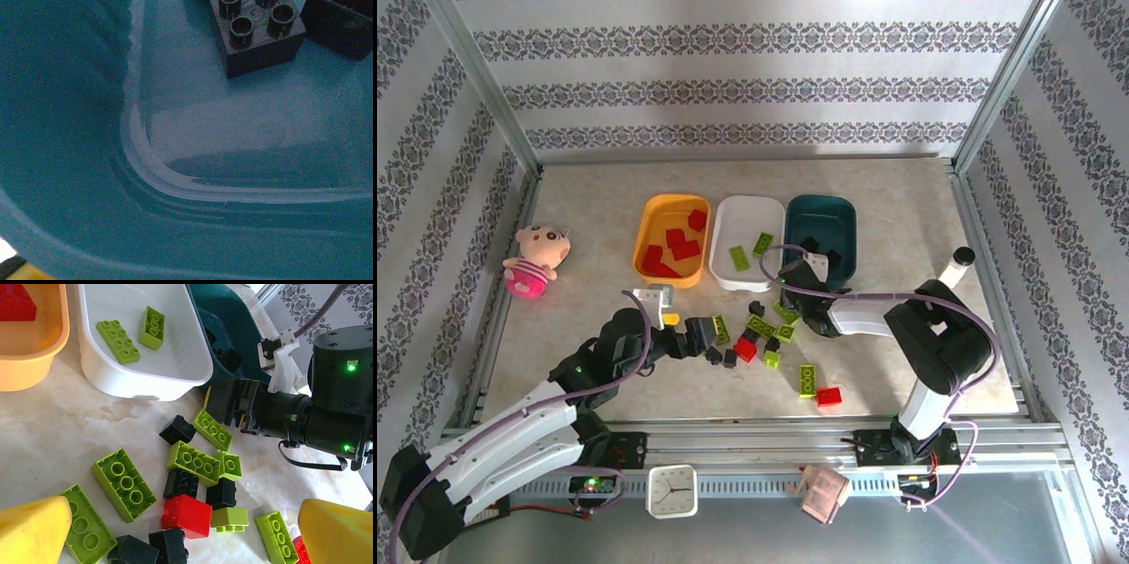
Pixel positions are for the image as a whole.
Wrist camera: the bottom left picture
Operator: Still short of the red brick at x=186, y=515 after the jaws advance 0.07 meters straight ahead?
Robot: Yes
